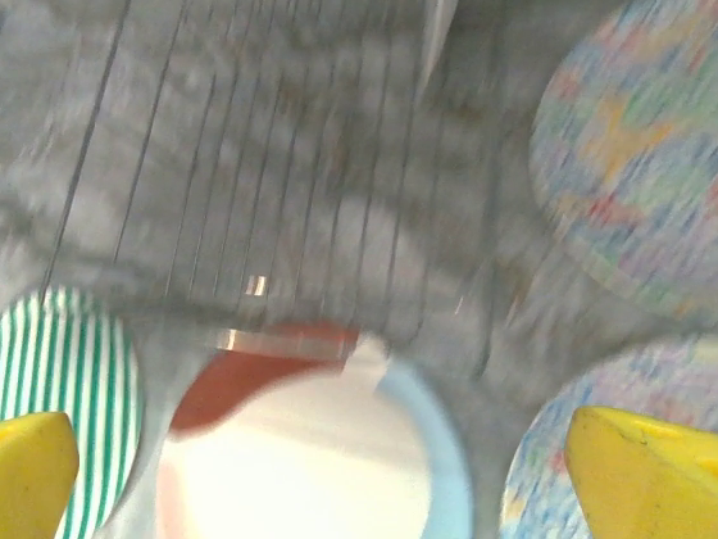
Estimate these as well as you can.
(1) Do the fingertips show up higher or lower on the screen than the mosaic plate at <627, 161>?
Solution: Lower
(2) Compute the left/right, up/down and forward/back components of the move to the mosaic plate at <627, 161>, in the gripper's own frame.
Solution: 22.3 centimeters right, 2.6 centimeters down, 27.8 centimeters forward
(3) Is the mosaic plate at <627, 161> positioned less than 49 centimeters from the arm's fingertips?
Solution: Yes
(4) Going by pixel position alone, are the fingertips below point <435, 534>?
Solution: No
